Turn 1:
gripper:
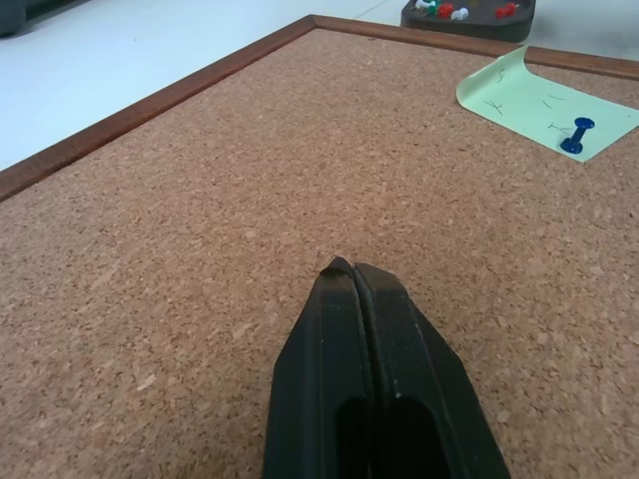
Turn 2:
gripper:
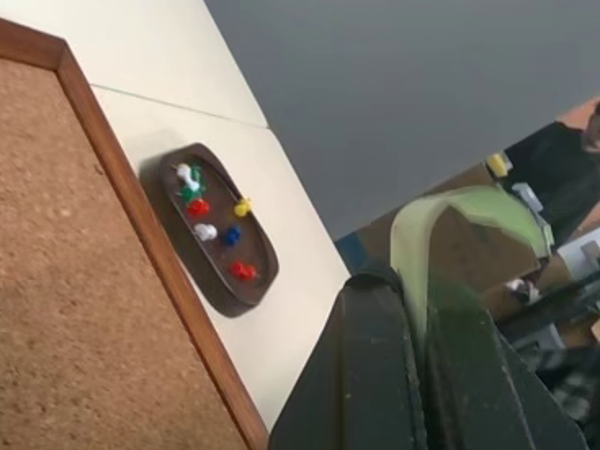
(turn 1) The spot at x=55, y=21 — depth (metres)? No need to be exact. 0.36
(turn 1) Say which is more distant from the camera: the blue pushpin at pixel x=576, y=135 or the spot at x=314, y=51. spot at x=314, y=51
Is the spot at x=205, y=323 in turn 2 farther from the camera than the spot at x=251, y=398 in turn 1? yes
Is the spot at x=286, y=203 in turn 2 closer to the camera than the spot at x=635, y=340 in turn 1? no
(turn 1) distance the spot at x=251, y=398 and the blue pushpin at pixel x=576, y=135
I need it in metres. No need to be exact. 0.15
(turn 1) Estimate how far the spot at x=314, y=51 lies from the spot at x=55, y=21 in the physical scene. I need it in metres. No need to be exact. 0.29
